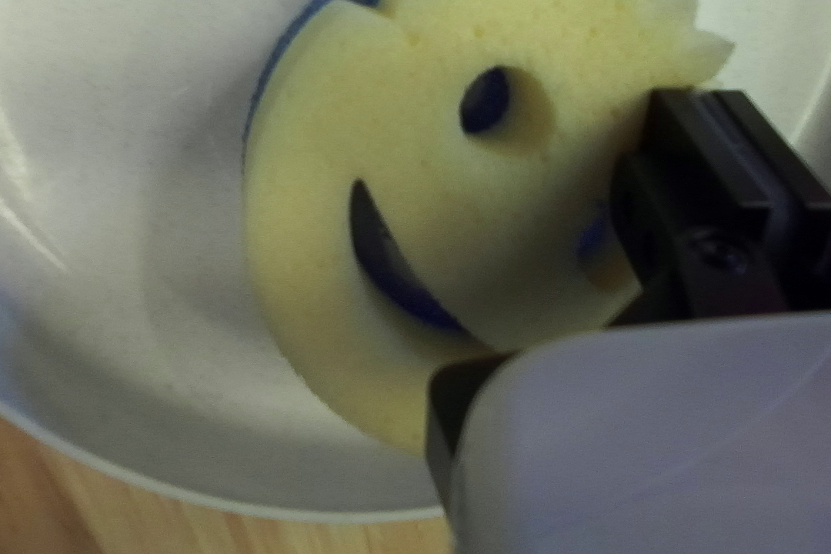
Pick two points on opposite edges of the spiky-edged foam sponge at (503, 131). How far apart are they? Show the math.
True size: about 9.4 cm
Endpoints: (259, 298), (697, 0)
Apparent size = sqrt((697 - 259)^2 + (298 - 0)^2) = 530 px
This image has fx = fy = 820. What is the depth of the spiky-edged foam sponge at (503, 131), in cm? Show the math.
Depth = focal length * true size / apparent size = 820 * 9.4 / 530 = 14.5 cm
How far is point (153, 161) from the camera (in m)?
0.174
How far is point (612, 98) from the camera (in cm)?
14.8
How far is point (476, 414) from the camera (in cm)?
7.8
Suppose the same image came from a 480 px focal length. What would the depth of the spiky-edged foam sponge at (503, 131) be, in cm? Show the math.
Depth = focal length * true size / apparent size = 480 * 9.4 / 530 = 8.5 cm
